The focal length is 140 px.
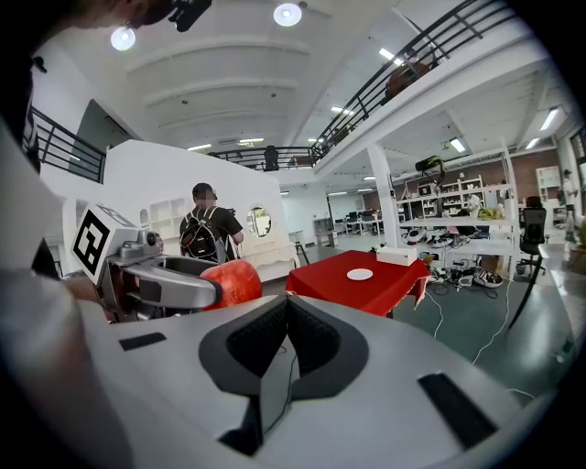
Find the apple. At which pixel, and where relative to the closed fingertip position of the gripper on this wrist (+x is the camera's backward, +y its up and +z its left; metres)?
[233,279], offset (-0.029, 0.000, 0.053)

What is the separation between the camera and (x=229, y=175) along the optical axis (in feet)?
7.822

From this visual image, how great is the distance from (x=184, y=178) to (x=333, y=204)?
644.3cm

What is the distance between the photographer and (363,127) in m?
2.228

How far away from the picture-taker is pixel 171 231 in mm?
1930

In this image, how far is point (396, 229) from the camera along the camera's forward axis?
90.54 inches

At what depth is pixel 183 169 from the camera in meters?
2.044

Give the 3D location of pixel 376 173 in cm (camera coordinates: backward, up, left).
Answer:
(-238.3, 112.1, -171.1)

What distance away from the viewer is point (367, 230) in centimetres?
688.6

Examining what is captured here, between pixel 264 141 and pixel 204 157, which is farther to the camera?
pixel 264 141

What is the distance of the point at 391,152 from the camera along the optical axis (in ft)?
10.477

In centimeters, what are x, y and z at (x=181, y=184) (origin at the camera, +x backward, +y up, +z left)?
(-203.7, 81.1, 194.5)

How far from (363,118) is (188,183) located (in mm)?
3932

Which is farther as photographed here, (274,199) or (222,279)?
(274,199)

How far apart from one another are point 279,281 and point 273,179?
6.838ft

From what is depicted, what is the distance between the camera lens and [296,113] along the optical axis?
4635mm

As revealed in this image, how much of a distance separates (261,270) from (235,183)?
168.1 centimetres

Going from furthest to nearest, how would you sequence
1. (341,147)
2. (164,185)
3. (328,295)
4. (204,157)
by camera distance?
(341,147) → (204,157) → (164,185) → (328,295)
